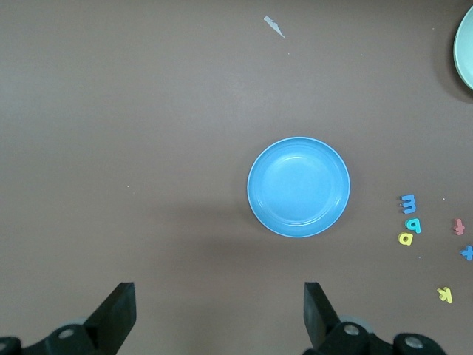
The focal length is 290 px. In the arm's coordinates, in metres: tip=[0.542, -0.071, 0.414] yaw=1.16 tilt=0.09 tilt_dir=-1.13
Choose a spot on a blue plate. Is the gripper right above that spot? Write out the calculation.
Blue plate: at (299, 177)
Going straight down, the gripper lands at: (246, 179)
Error right in the picture: about 0.106 m
Error up in the picture: about 0.002 m
Picture right, in the arm's axes = (cos(yaw), sin(yaw)) = (cos(1.16), sin(1.16)) = (0.399, 0.917)
Picture up, in the arm's axes = (-sin(yaw), cos(yaw)) = (-0.917, 0.399)
Move = error right * picture right + error up * picture up = 0.106 * (0.399, 0.917) + 0.002 * (-0.917, 0.399) = (0.040, 0.098) m
Target = tip + move = (0.542, -0.071) + (0.040, 0.098) = (0.582, 0.027) m
Length of the move = sqrt(0.040^2 + 0.098^2) = 0.106 m
Lined up (within 0.02 m)? 0.106 >= 0.02, so no
